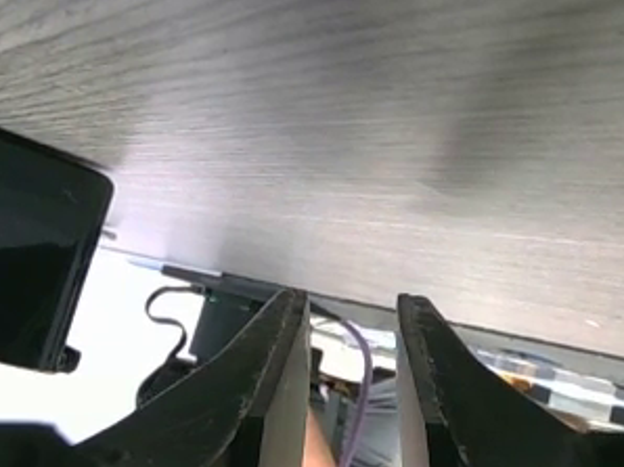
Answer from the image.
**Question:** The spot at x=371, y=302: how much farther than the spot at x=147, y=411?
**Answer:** about 337 millimeters

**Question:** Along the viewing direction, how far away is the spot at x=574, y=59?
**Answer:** about 64 millimeters

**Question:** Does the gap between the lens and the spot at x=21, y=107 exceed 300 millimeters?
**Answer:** no

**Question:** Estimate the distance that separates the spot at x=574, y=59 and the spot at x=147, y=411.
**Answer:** about 60 millimeters

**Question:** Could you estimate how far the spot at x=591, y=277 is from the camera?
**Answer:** about 166 millimeters

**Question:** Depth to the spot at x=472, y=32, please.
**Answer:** about 65 millimeters

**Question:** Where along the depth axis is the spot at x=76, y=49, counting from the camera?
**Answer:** about 105 millimeters

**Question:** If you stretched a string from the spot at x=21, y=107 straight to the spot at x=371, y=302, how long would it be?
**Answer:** about 292 millimeters

